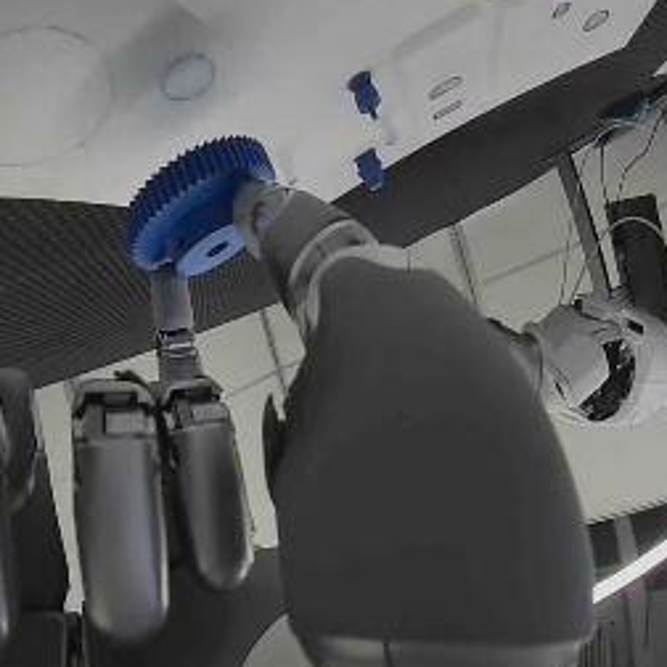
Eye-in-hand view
(1) Between the spot at (162,117) and the spot at (11,271), how far is it in centimeters?
Solution: The distance is about 15.3cm.
(2) Distance of the spot at (101,297) from the lens in centimeters?
Solution: Looks like 32.0cm.
(3) Range to the spot at (498,303) in centimeters?
Solution: 140.7cm or so.
(4) depth from camera for the spot at (162,117)
[centimeters]
Solution: About 13.9cm.
